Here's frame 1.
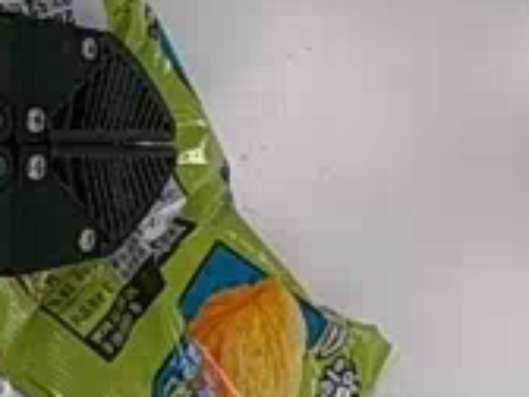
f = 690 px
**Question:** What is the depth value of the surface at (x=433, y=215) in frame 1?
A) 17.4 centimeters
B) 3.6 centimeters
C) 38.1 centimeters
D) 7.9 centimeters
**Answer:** C

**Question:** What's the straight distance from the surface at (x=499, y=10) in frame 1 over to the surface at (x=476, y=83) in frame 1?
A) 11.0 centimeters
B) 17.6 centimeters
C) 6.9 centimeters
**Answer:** C

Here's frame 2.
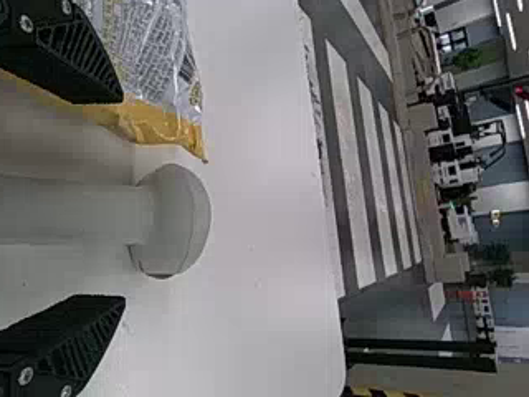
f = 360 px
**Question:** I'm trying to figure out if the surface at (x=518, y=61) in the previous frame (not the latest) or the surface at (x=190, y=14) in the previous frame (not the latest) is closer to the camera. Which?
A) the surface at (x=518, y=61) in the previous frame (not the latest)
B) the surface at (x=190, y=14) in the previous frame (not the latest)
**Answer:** B

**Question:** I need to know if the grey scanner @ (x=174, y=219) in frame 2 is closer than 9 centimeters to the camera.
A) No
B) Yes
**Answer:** A

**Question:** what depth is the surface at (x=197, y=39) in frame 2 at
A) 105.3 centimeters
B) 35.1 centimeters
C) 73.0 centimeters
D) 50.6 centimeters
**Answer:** B

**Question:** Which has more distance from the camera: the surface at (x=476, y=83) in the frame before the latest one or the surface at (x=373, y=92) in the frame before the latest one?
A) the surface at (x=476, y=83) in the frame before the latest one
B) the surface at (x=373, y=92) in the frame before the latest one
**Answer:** A

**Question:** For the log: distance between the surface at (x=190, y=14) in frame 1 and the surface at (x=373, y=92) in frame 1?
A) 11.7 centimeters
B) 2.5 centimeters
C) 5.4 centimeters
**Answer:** A

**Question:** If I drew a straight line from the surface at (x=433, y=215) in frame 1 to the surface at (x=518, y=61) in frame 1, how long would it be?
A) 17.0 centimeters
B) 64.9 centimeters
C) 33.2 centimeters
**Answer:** A

